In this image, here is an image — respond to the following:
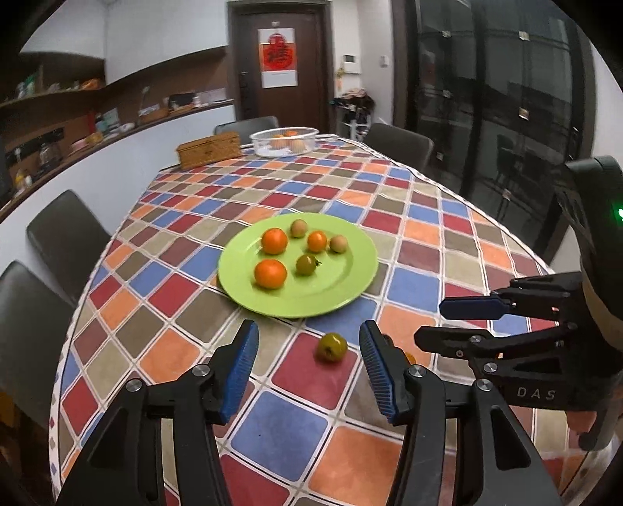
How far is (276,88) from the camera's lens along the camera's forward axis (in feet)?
6.146

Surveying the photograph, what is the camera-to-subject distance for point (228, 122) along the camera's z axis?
1.589 m

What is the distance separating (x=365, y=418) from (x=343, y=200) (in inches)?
16.53

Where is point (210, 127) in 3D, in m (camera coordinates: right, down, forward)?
(-0.782, -1.087, 1.561)

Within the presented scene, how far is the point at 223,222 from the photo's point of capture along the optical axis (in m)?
0.453

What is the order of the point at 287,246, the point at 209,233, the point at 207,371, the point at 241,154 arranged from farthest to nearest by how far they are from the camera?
1. the point at 241,154
2. the point at 209,233
3. the point at 287,246
4. the point at 207,371

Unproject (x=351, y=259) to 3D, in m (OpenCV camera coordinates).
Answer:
(0.059, -0.007, 0.332)

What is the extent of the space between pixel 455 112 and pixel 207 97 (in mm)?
1949

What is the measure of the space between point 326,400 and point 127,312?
30.6cm

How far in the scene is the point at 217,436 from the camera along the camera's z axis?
16.7 centimetres

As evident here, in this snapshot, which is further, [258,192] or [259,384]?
[258,192]

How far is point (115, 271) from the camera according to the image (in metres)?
0.356

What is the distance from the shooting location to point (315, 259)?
1.030 ft

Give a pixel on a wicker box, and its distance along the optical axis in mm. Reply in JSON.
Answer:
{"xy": [208, 150], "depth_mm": 796}

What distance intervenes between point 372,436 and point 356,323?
0.129 meters

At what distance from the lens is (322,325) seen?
263mm

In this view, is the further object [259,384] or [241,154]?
[241,154]

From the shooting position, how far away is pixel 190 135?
1534mm
